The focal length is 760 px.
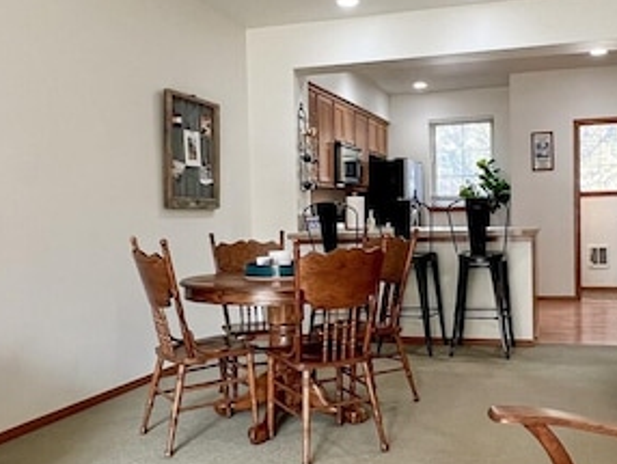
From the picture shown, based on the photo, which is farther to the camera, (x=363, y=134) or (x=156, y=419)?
(x=363, y=134)

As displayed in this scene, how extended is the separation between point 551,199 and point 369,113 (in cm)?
231

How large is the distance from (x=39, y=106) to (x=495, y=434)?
2.73 m

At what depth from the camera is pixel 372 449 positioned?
10.9 feet

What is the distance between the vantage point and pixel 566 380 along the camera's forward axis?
4727 millimetres

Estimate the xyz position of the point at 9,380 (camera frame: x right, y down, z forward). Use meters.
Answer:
(-1.43, 0.72, 3.57)

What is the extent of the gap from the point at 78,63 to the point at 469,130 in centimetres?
654

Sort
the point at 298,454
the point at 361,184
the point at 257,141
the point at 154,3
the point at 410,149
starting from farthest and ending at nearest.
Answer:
the point at 410,149
the point at 361,184
the point at 257,141
the point at 154,3
the point at 298,454

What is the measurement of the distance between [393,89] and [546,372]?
5368 mm

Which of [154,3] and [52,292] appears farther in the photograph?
[154,3]

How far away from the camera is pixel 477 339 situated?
6184mm

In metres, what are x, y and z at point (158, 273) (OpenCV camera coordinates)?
(-0.68, 0.19, 3.40)

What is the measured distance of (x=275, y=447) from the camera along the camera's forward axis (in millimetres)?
3381

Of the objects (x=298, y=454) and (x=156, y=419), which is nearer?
(x=298, y=454)

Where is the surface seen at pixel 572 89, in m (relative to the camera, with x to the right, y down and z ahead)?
(2.97, -1.58, 8.84)

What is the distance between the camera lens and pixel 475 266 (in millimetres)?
6052

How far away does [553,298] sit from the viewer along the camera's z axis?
896 cm

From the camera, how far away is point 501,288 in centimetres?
573

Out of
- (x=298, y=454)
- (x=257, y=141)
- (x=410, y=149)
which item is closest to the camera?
(x=298, y=454)

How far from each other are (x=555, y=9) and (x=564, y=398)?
2.85 metres

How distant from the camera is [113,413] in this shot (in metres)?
4.02

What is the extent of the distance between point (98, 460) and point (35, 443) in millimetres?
465

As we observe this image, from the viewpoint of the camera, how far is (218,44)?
5.86m
